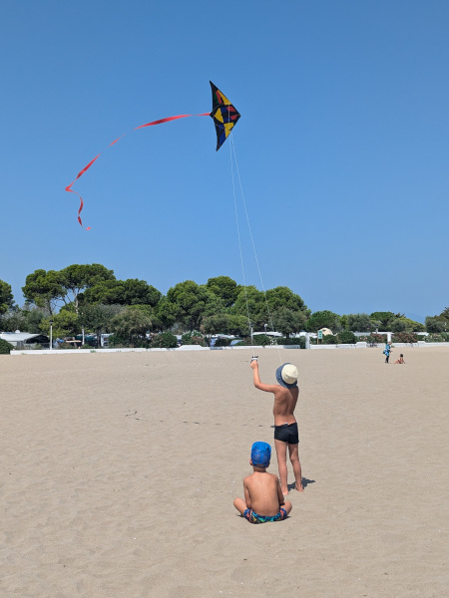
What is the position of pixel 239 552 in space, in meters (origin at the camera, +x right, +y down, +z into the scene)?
(0.12, 2.00, 4.23)

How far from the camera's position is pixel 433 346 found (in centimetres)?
5650

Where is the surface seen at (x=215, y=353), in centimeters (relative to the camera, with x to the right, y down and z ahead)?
(-71, 406, 4019)

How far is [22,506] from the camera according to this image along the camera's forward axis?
17.8ft

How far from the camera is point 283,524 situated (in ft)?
16.0

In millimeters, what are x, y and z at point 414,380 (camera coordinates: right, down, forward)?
(6416, 2745, 18156)

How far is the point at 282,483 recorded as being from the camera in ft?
18.9

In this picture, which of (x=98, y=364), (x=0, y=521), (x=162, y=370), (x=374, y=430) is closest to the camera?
(x=0, y=521)

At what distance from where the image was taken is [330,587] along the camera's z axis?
365 cm

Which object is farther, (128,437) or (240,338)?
(240,338)

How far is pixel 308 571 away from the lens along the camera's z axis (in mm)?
3887

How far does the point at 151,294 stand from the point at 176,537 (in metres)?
71.7

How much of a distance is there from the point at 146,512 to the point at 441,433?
18.6 ft

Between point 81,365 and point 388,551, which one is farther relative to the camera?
point 81,365

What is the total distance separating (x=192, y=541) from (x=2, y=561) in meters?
1.48

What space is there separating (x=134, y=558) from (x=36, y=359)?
31779mm

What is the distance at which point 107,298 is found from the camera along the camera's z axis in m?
72.8

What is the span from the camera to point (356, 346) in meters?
55.1

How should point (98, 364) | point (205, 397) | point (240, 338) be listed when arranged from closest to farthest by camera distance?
point (205, 397)
point (98, 364)
point (240, 338)

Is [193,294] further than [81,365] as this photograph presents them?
Yes

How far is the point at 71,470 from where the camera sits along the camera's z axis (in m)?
6.77

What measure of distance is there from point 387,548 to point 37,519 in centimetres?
317

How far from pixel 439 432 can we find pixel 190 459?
4.39 m
